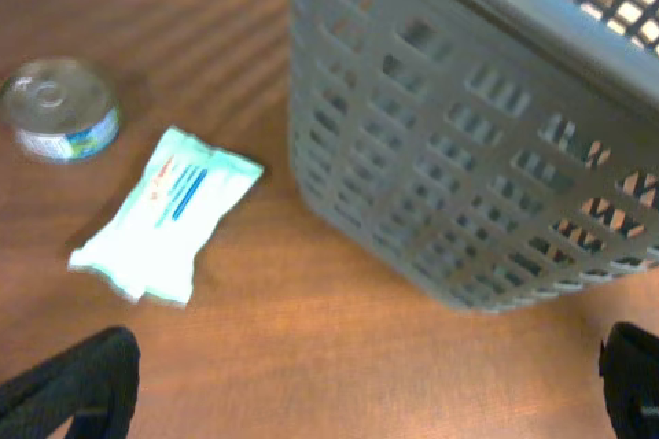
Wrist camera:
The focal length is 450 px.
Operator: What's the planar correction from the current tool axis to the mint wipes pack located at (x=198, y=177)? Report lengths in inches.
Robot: Left 5.6 in, down 2.6 in
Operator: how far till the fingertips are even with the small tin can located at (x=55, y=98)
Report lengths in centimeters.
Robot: 26.2 cm
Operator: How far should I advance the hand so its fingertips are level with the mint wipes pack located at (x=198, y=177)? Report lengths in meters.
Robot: 0.240 m
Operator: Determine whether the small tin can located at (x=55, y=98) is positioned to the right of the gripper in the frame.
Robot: No
